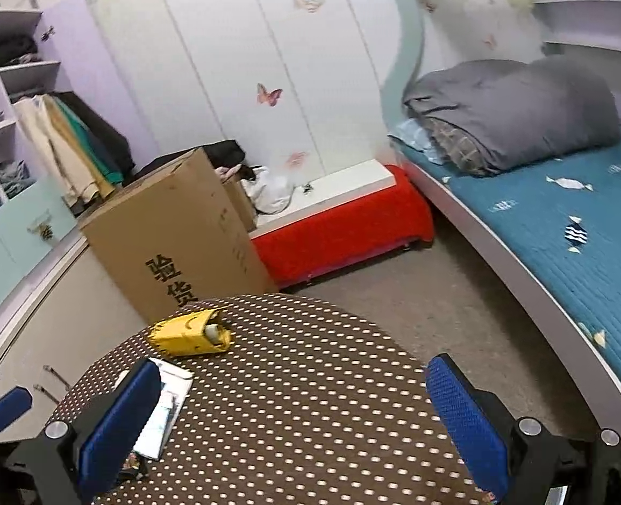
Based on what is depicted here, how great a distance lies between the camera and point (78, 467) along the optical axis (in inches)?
1.92

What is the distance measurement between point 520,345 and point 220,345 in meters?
0.998

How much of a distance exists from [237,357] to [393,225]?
120.5cm

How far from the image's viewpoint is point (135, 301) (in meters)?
1.121

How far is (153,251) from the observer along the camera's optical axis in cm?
102.4

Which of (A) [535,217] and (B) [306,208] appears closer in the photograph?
(A) [535,217]

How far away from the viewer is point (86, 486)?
0.154 feet

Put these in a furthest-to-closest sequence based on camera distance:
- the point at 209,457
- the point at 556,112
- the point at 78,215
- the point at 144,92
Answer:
1. the point at 144,92
2. the point at 78,215
3. the point at 556,112
4. the point at 209,457

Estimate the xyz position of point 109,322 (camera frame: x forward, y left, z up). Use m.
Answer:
(0.990, 0.700, -0.242)

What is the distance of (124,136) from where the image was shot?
137.8 centimetres

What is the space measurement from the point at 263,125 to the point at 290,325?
1.373m

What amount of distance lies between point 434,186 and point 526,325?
630 mm

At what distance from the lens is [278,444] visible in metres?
0.243

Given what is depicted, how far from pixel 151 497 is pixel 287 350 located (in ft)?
0.691

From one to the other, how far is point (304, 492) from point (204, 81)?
1.632m

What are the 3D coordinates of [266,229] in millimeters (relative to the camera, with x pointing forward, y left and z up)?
(1442, 189, 100)

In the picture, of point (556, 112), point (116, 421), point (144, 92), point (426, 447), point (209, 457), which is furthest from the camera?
point (144, 92)

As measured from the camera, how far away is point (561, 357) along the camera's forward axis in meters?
0.560

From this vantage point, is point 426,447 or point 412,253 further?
point 412,253

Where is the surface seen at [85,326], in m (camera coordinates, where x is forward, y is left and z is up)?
(0.871, 0.722, -0.234)

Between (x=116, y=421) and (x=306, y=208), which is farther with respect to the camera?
(x=306, y=208)

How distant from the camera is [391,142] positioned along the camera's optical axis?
1.606 m

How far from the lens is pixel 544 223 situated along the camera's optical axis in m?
0.732
